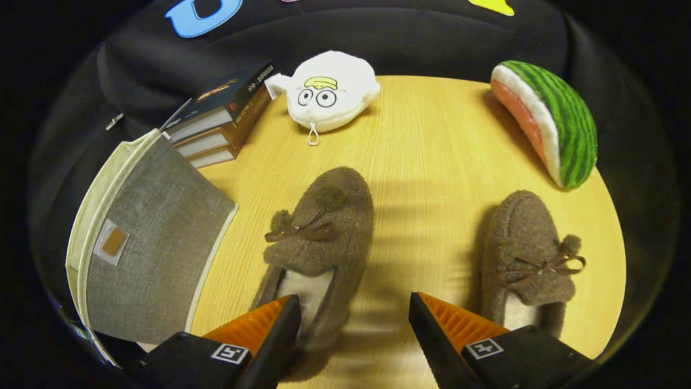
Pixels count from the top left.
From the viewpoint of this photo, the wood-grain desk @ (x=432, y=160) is 28.6 cm away.
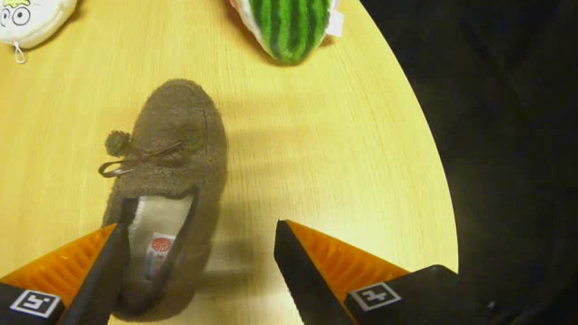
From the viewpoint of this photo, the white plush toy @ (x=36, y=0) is 24.1 cm away.
